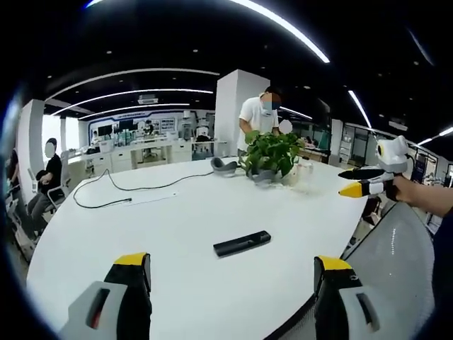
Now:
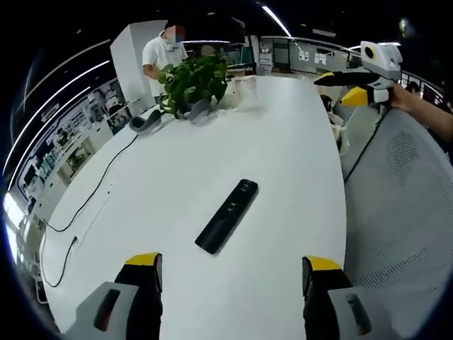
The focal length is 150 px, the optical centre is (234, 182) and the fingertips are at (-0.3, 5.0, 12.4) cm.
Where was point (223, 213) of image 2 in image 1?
[240, 241]
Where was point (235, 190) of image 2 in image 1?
[255, 233]
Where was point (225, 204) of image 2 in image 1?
[244, 237]
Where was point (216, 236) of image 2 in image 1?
[228, 249]
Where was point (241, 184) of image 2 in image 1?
[260, 232]
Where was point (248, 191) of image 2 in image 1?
[263, 238]
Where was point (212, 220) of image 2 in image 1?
[231, 241]
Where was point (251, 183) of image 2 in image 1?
[268, 235]
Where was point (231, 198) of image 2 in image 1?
[250, 236]
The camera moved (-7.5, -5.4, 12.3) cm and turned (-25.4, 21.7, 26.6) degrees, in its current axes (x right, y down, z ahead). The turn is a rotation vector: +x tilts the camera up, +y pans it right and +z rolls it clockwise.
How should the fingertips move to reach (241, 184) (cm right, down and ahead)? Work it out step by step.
In image 1: (260, 232)
Lens distortion: too large to triangulate
Depth ~ 28.1 cm
Right of the camera = (x - centre x) * depth / focal length = (241 - 234) * 28.1 / 150 = 1.3 cm
Down from the camera = (y - centre y) * depth / focal length = (184 - 182) * 28.1 / 150 = 0.4 cm
Offset = (right, down, depth) - fingertips = (1.3, 0.4, 28.1) - (-0.3, 5.0, 12.4) = (1.6, -4.6, 15.7) cm
Between the fingers? no
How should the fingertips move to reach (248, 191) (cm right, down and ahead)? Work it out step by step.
In image 1: (263, 238)
Lens distortion: too large to triangulate
Depth ~ 26.8 cm
Right of the camera = (x - centre x) * depth / focal length = (248 - 234) * 26.8 / 150 = 2.5 cm
Down from the camera = (y - centre y) * depth / focal length = (191 - 182) * 26.8 / 150 = 1.6 cm
Offset = (right, down, depth) - fingertips = (2.5, 1.6, 26.8) - (-0.3, 5.0, 12.4) = (2.8, -3.4, 14.4) cm
Between the fingers? no
